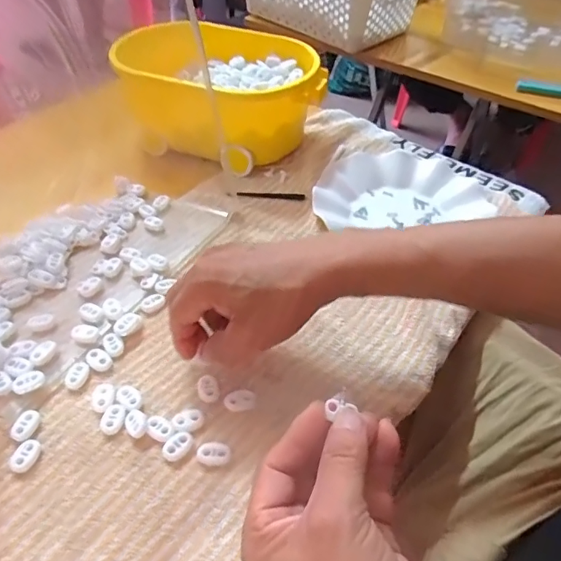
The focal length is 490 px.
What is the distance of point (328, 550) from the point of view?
20.8 centimetres

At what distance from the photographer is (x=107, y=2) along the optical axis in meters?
1.98

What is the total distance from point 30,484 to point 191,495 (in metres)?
0.11

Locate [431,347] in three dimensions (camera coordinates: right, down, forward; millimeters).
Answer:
(126, 56, 406)

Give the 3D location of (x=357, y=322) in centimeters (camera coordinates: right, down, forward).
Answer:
(6.7, 3.6, 42.4)

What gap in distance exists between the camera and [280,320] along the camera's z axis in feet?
1.05

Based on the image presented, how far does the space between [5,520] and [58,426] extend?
0.07 meters

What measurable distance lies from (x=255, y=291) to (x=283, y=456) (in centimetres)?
10.4

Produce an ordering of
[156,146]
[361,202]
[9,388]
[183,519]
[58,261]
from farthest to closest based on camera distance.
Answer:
[156,146], [361,202], [58,261], [9,388], [183,519]

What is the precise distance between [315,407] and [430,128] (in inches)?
61.22

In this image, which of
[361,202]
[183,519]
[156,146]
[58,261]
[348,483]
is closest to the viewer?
[348,483]

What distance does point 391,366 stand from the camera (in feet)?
1.30

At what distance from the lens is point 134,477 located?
1.078 ft

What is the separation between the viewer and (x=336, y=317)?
427mm

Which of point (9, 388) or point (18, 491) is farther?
point (9, 388)

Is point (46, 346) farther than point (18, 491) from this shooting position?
Yes

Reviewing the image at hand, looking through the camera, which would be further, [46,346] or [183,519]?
[46,346]

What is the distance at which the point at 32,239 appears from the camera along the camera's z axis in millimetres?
454

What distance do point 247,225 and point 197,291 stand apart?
0.20m

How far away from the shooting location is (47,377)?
0.38 m

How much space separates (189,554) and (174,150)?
431 mm

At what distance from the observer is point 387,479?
0.26 metres

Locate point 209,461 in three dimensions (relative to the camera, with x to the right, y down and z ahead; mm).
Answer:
(-48, 123, 333)
